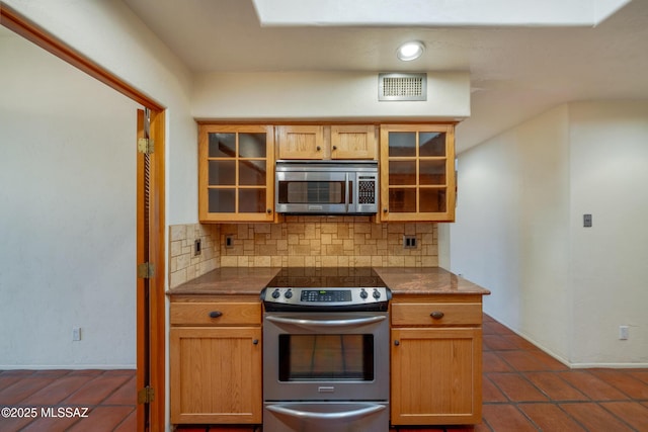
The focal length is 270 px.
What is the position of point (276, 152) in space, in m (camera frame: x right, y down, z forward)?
(-0.35, -0.47, 2.02)

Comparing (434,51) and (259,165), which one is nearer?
(434,51)

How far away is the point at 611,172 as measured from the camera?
2.40m

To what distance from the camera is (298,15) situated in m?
1.46

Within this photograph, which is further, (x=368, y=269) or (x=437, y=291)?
(x=368, y=269)

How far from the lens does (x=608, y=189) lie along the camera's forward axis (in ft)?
7.88

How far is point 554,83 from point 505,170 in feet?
4.51

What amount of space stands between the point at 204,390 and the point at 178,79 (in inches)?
77.4

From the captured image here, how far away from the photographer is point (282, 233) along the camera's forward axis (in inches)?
92.3

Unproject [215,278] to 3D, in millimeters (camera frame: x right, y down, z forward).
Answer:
(-773, 446, 1934)

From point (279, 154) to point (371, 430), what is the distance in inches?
73.9

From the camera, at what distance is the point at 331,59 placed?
5.88 feet

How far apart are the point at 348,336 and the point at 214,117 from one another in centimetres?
175

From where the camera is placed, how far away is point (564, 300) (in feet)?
8.14

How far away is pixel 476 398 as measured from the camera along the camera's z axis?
1649 millimetres

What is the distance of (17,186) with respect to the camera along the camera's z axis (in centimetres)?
228

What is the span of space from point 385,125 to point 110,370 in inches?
120

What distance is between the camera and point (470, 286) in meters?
1.73

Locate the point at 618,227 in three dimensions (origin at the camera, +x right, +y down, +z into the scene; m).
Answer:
(2.60, 0.10, 2.40)

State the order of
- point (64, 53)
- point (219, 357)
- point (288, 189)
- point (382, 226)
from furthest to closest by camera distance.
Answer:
point (382, 226) → point (288, 189) → point (219, 357) → point (64, 53)

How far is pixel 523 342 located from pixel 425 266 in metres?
1.62

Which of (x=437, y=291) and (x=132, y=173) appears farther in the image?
(x=132, y=173)

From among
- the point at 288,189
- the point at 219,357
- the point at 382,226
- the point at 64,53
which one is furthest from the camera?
the point at 382,226
